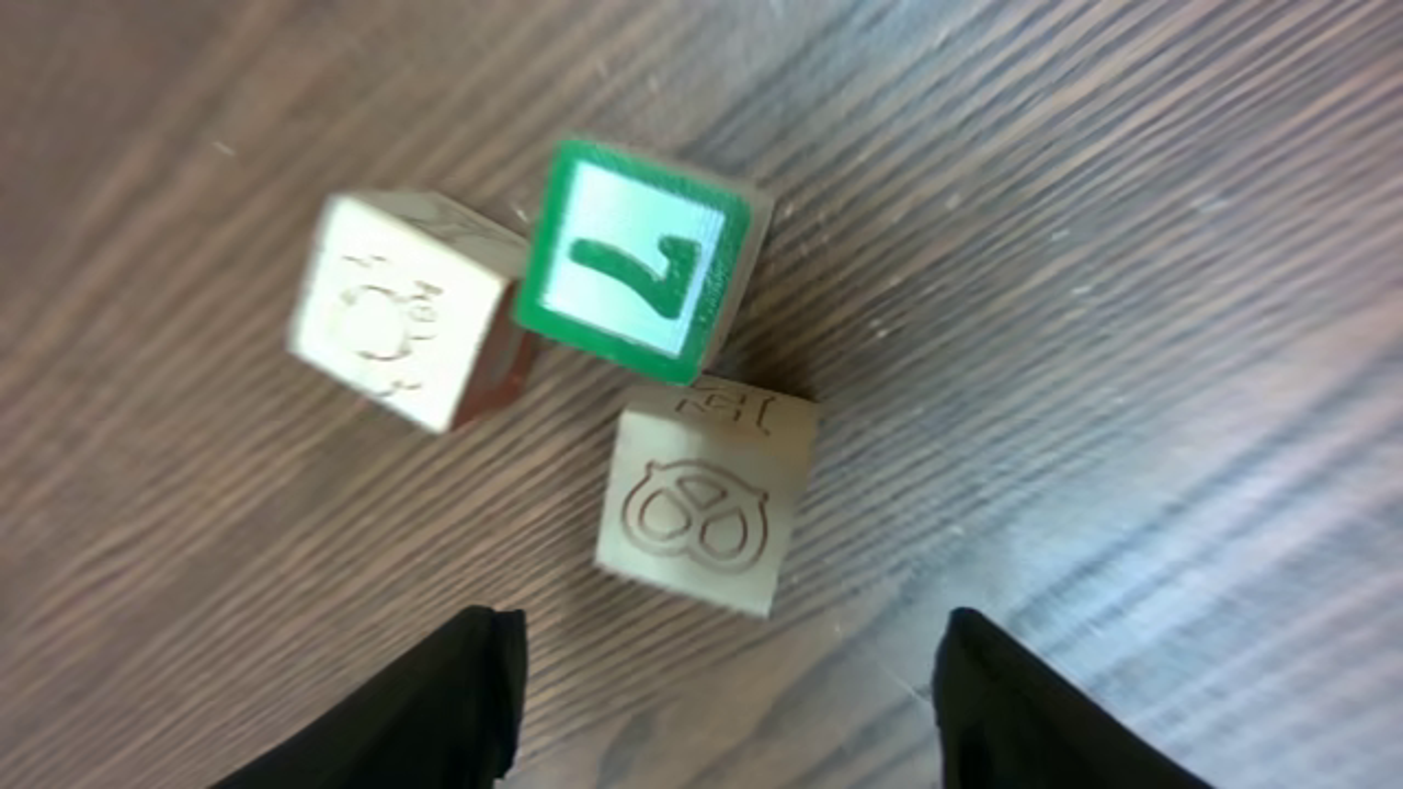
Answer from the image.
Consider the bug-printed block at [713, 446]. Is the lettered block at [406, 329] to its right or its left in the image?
Left.
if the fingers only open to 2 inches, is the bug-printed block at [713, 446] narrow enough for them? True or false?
True.
